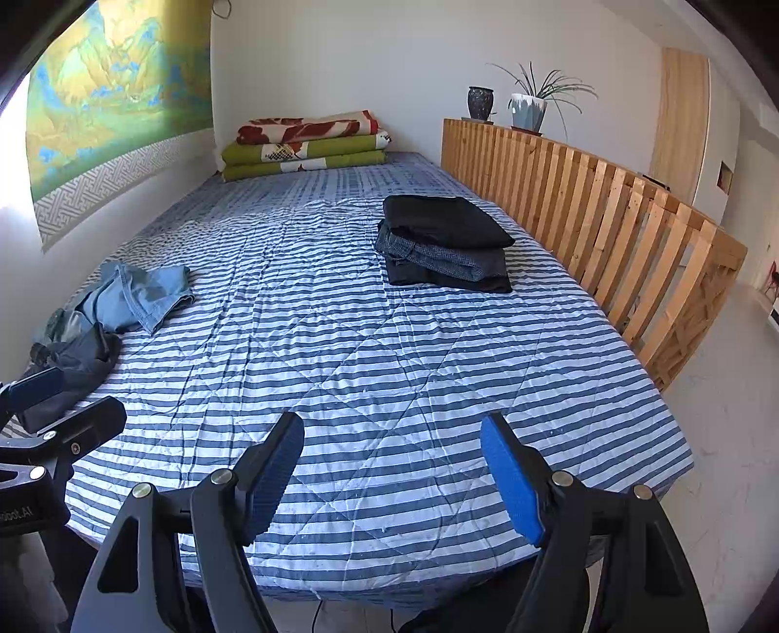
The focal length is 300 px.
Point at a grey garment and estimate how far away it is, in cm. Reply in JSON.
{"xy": [469, 264], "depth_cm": 46.0}
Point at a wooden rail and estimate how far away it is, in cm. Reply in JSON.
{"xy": [621, 233], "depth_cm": 41.4}
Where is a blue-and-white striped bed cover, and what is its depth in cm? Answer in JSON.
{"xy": [390, 512], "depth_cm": 24.6}
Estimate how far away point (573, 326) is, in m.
0.43
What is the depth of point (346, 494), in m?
0.26
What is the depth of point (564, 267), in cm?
60.4
